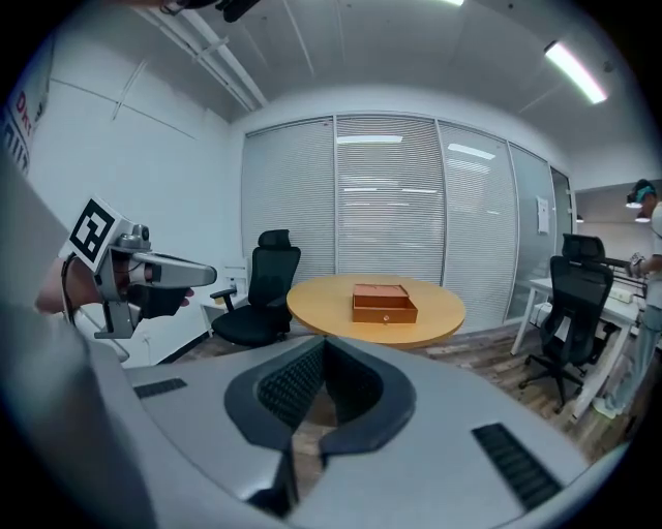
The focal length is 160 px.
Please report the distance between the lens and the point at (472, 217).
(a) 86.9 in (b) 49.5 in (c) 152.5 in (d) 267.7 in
b
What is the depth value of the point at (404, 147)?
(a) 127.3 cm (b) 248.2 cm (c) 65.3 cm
a
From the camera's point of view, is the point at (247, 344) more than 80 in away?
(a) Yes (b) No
b
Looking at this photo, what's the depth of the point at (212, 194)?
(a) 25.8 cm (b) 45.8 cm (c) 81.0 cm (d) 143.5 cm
d
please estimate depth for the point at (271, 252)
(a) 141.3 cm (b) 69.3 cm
a
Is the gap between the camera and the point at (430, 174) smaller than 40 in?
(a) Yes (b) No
b
